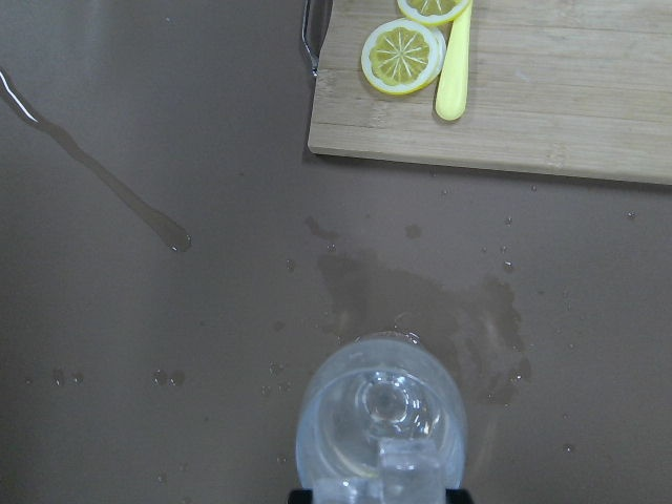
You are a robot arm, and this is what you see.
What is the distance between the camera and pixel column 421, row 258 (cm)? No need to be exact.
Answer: 38 cm.
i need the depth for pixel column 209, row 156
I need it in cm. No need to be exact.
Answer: 41 cm.
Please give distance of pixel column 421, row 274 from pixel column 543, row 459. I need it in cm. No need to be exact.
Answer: 16 cm.
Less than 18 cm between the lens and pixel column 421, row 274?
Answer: No.
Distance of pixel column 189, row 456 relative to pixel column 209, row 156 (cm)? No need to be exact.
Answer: 24 cm.
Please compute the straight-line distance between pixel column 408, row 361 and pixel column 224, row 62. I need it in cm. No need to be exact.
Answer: 32 cm.
